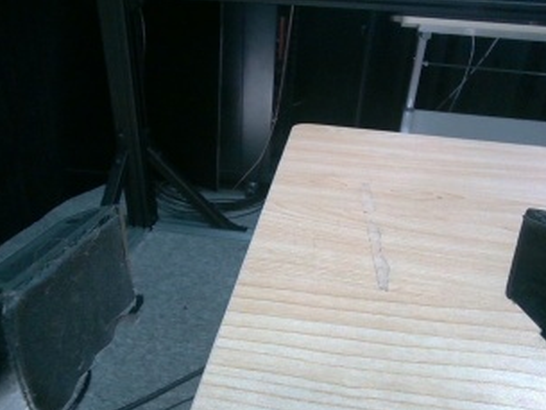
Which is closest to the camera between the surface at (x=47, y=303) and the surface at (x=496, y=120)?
the surface at (x=47, y=303)
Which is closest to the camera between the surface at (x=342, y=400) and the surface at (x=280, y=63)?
the surface at (x=342, y=400)
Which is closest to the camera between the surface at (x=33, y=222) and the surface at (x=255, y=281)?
the surface at (x=255, y=281)
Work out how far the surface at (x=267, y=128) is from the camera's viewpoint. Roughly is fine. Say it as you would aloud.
one hundred forty-six centimetres
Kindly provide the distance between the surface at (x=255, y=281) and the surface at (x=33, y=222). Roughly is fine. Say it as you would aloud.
one hundred twenty-nine centimetres
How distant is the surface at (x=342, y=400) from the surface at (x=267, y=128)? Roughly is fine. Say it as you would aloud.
one hundred thirty-two centimetres
